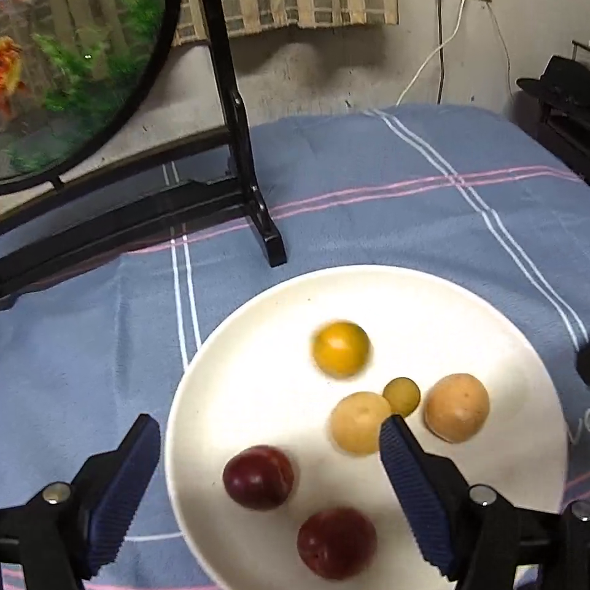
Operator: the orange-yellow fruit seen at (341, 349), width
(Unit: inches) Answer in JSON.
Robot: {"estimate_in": 1.5}
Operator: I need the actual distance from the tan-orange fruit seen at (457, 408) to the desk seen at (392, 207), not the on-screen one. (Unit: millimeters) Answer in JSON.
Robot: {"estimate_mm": 220}
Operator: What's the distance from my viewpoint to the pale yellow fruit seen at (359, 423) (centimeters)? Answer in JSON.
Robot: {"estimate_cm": 20.5}
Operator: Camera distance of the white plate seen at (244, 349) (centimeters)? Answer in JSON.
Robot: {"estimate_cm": 26.1}
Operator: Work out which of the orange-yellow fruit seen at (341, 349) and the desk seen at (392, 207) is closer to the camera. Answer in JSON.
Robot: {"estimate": "orange-yellow fruit"}
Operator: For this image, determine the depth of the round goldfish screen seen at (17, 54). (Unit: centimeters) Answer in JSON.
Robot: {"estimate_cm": 18.5}
